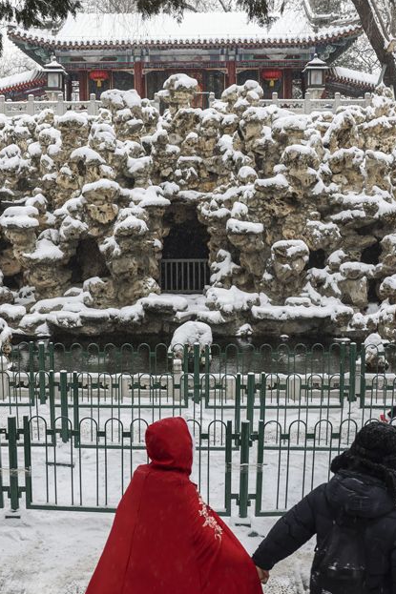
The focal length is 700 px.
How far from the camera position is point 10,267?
1660cm

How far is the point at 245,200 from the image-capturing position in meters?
15.3

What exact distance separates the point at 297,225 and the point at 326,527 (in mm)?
12822

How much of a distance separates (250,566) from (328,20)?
69.9 ft

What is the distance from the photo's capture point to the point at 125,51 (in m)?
20.8

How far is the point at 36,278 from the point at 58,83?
8.17 metres

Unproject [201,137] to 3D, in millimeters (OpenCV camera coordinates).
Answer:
(84, -3703, 16046)

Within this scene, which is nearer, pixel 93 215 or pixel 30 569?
pixel 30 569

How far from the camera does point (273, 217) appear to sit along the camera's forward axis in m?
15.7

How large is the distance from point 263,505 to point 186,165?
1110 centimetres

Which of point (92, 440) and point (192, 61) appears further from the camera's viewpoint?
point (192, 61)

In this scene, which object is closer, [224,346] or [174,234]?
[224,346]

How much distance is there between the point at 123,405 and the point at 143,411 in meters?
0.84

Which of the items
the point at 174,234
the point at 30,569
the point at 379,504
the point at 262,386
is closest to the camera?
the point at 379,504

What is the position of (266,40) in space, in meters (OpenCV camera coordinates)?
(2.02, -7.56, 20.31)

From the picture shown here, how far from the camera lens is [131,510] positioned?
325 centimetres

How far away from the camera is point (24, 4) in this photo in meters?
7.09

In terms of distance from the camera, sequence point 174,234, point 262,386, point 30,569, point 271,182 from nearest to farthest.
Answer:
point 30,569
point 262,386
point 271,182
point 174,234

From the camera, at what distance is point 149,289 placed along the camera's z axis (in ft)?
52.1

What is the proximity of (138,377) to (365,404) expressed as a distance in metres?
3.06

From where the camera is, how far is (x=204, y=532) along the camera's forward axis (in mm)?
3194

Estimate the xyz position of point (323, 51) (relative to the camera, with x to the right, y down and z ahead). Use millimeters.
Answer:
(3768, -7412, 20917)

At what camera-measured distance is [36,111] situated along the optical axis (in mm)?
17448
